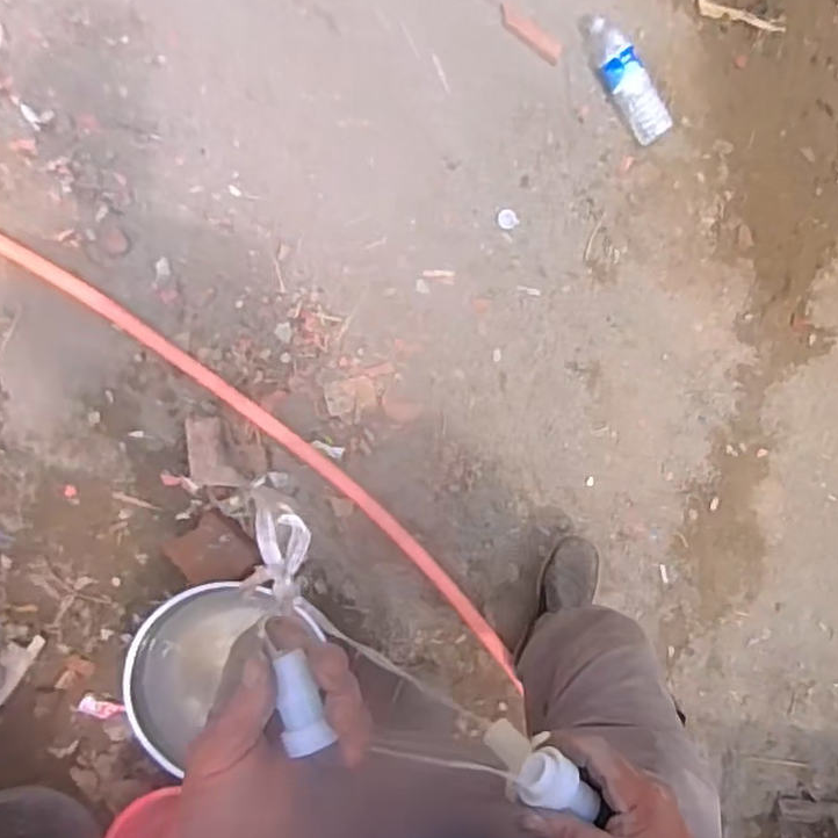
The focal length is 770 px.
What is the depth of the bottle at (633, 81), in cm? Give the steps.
Edges: (589, 16), (657, 141)
True size ≈ 24.1 cm
Size in pixels = √((657 − 589)² + (141 − 16)²) = 142 px
Depth = focal length × true size / size in pixels = 770 × 24.1 / 142 = 130.7 cm
